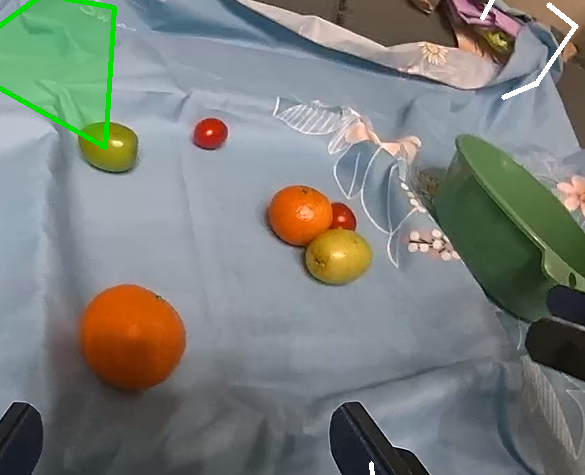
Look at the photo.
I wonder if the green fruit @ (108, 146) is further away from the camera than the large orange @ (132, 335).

Yes.

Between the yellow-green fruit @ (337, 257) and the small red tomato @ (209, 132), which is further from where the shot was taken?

The small red tomato.

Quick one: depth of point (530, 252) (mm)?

291 millimeters.

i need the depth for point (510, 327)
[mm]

327 millimeters.

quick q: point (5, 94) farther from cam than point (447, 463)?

Yes.

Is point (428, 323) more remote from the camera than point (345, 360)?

Yes.

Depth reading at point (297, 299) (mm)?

250 millimeters.

